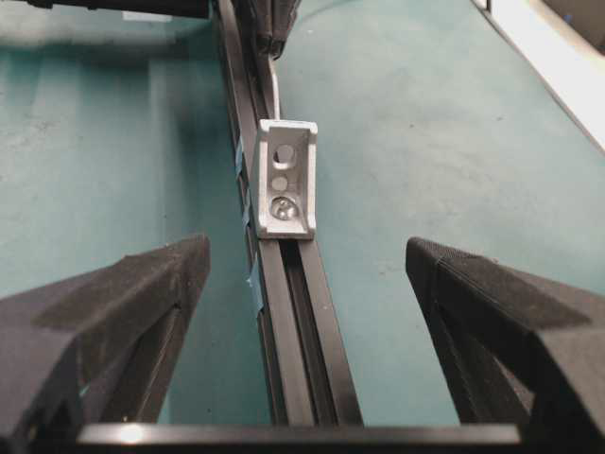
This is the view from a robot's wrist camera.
Estimate how far from the lens the spot at (236,279) is. (Unit: metres) Return JSON.
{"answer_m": 0.225}
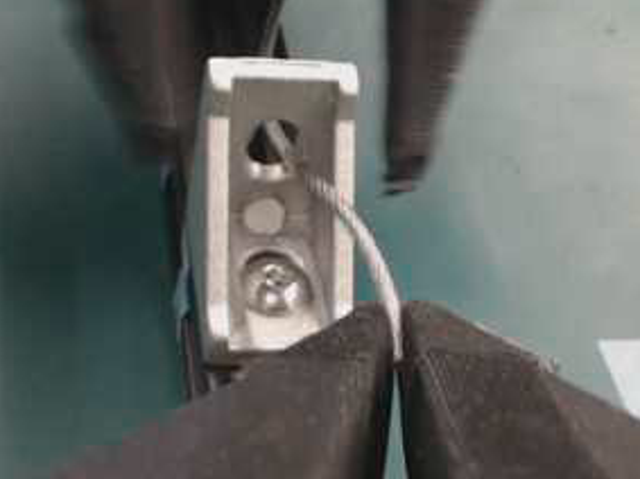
Estimate how far from the lens the spot at (320,324) is. (Unit: metres) Return JSON.
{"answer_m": 0.181}
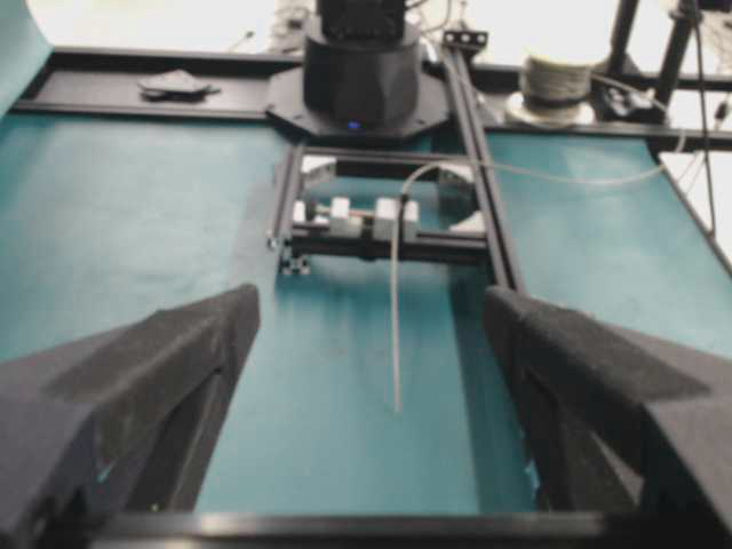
Estimate how far from the lens the spot at (432,219) is. (Unit: metres) Return JSON.
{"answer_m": 0.648}
